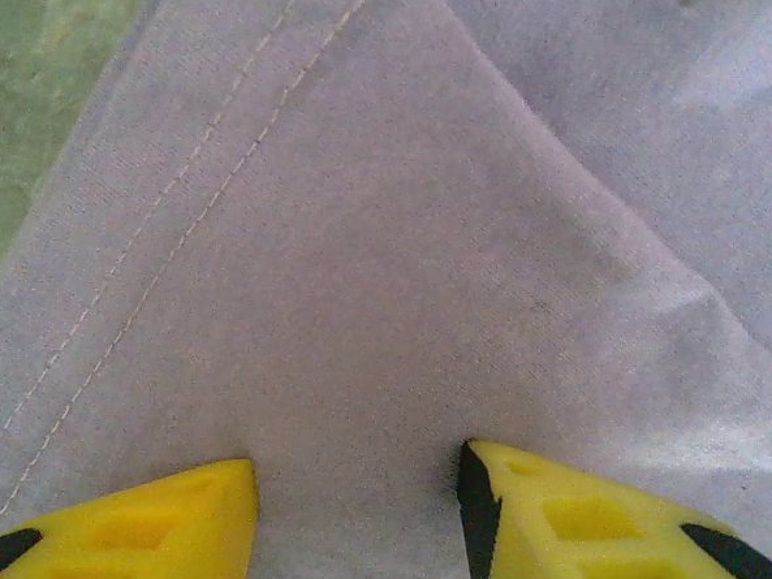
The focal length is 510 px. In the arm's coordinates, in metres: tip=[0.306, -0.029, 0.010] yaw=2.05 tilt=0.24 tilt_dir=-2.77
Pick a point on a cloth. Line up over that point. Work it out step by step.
Cloth: at (313, 253)
Where the gripper would land: (355, 469)
Error right in the image ≈ -0.006 m
Error up in the image ≈ 0.040 m
Image right, in the arm's axes = (cos(yaw), sin(yaw)) = (cos(2.05), sin(2.05)) = (-0.461, 0.887)
Image up, in the arm's axes = (-sin(yaw), cos(yaw)) = (-0.887, -0.461)
Move = error right × image right + error up × image up = -0.006 × (-0.461, 0.887) + 0.040 × (-0.887, -0.461) = (-0.033, -0.024) m
Target = tip + move = (0.306, -0.029) + (-0.033, -0.024) = (0.273, -0.053) m
Distance to move = √((-0.033)² + (-0.024)²) = 0.041 m
Lined up to begin with (within 0.02 m)? 0.041 ≥ 0.02, so no
